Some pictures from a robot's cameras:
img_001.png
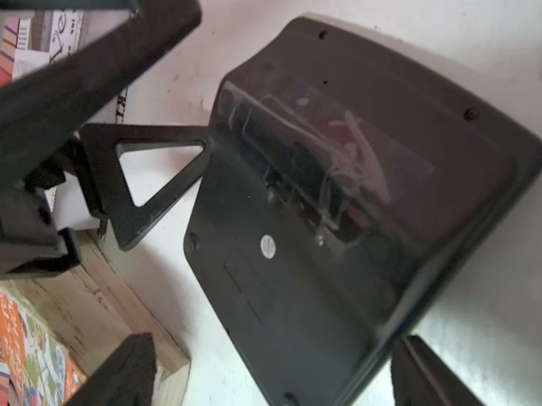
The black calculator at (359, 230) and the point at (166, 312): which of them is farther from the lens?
the point at (166, 312)

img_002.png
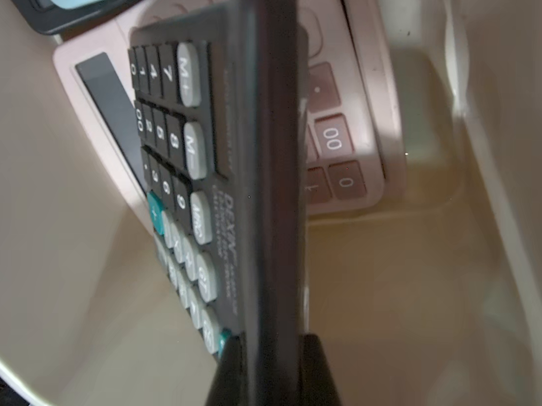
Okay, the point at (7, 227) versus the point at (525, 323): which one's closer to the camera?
the point at (525, 323)

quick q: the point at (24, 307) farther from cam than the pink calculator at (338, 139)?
yep

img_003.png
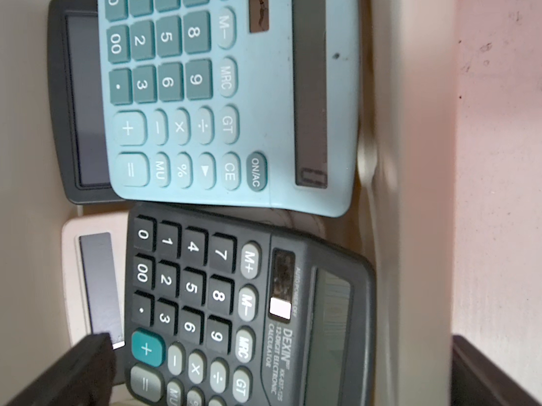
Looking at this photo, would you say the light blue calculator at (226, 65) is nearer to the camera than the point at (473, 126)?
yep

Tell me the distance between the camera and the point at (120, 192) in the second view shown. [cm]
about 19.4cm

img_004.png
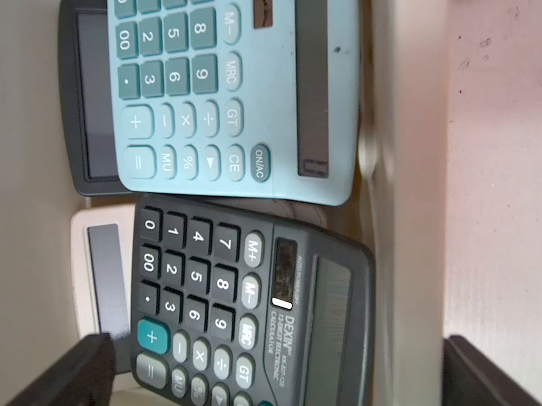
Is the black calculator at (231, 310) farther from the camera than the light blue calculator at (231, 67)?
yep

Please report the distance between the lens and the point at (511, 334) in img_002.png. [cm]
about 11.9cm

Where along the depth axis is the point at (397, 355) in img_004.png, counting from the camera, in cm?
about 8.1cm

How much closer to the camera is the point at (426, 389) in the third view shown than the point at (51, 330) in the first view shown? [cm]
12.4cm

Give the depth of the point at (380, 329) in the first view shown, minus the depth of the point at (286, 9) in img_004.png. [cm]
-3.4cm

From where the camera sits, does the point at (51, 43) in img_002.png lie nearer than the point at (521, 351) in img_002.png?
nope

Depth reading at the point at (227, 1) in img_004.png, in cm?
about 15.3cm

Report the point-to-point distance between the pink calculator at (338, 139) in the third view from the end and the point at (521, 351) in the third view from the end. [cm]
about 9.2cm

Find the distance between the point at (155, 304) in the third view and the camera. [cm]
about 20.0cm

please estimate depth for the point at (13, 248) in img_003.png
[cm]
about 19.2cm

